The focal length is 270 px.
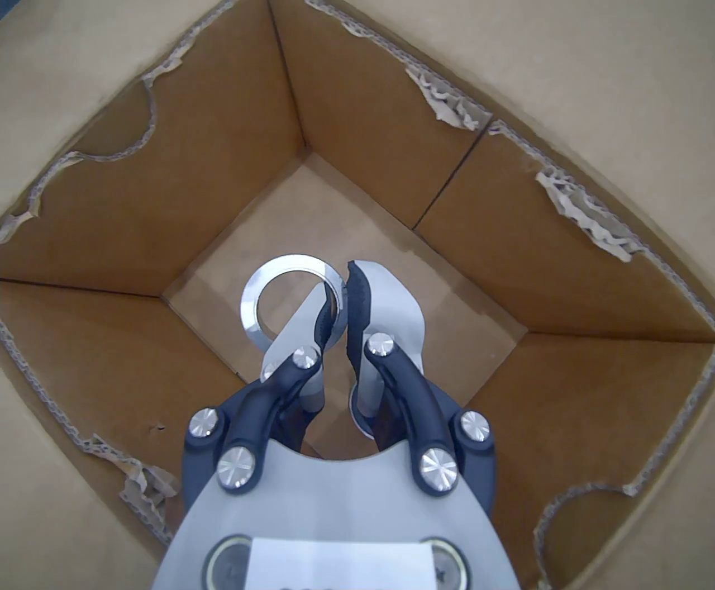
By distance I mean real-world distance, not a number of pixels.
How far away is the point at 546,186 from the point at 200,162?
21.3 centimetres

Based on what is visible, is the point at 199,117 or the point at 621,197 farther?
the point at 199,117

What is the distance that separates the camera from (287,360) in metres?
0.086

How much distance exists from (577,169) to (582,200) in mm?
14

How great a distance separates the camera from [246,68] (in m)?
0.162

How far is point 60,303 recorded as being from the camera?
15.1cm

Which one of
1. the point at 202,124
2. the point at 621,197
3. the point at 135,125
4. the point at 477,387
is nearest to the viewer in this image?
the point at 621,197

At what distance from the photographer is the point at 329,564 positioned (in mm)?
42

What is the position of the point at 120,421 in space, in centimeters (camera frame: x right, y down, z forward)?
(-11.0, 6.7, 12.1)

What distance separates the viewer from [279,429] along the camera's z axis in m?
0.074

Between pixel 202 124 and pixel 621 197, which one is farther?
pixel 202 124

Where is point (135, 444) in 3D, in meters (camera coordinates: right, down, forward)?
(-0.100, 0.076, 0.117)

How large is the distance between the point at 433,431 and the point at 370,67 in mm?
166

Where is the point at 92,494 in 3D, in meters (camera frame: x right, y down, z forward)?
(-0.101, 0.084, 0.093)

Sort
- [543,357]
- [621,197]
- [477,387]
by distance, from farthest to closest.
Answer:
[477,387]
[543,357]
[621,197]

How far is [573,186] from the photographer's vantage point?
110 millimetres

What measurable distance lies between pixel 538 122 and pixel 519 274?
113 mm

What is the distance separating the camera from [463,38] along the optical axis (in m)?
0.111

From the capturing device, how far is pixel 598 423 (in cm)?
13.0

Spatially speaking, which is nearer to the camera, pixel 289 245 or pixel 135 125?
pixel 135 125

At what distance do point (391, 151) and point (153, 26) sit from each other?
14.9 cm

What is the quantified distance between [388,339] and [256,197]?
0.236 m

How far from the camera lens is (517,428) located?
0.175 metres
